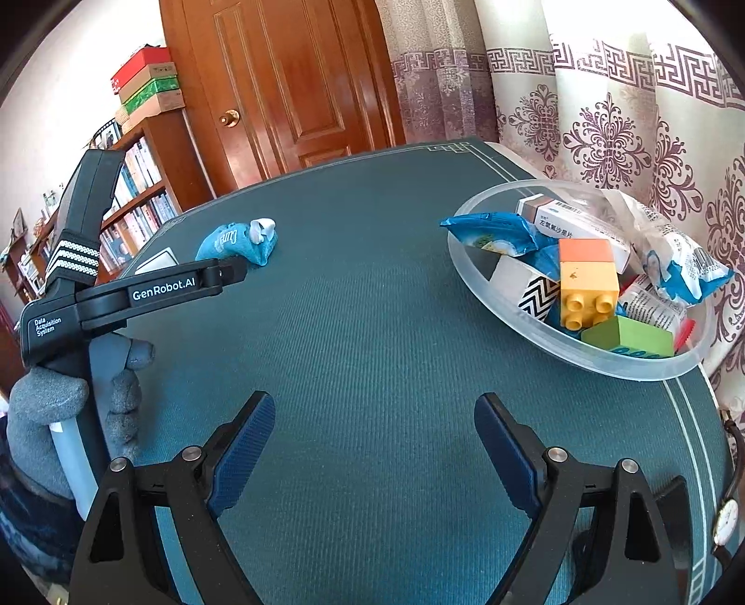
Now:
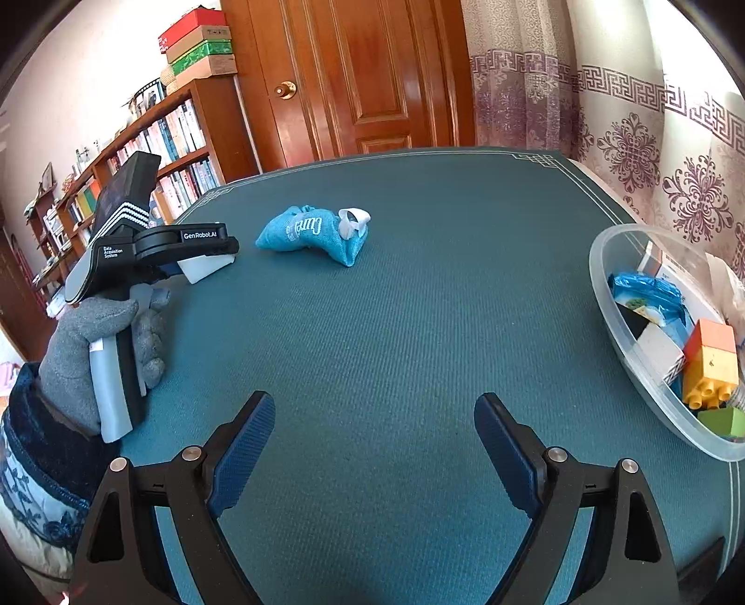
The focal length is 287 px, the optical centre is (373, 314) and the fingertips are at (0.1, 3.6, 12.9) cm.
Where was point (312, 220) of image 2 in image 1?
[231, 233]
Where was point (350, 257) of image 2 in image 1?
[263, 258]
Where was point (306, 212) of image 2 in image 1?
[229, 227]
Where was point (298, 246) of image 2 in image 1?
[226, 256]
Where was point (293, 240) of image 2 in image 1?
[220, 251]
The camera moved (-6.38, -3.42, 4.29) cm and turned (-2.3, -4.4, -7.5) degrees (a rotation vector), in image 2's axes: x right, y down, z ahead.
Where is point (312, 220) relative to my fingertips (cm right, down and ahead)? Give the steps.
In image 1: (231, 233)
Lens distortion: too large to triangulate
Estimated depth ≈ 22.7 cm
Right of the camera ≈ -5.1 cm
Down from the camera ≈ -7.9 cm
Offset = (right, down, depth) - fingertips = (-5.1, -7.9, 22.7) - (0.1, 3.6, 12.9) = (-5.2, -11.5, 9.8) cm
Is that point where the fingertips would close? no
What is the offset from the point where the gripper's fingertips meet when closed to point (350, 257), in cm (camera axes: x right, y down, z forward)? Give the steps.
In image 1: (263, 258)
Lens distortion: too large to triangulate
Estimated depth ≈ 24.0 cm
Right of the camera = (x - centre x) * depth / focal length = (350 - 373) * 24.0 / 287 = -1.9 cm
Down from the camera = (y - centre y) * depth / focal length = (257 - 314) * 24.0 / 287 = -4.8 cm
Offset = (right, down, depth) - fingertips = (-1.9, -4.8, 24.0) - (0.1, 3.6, 12.9) = (-2.0, -8.4, 11.1) cm
Is that point where the fingertips would close? no
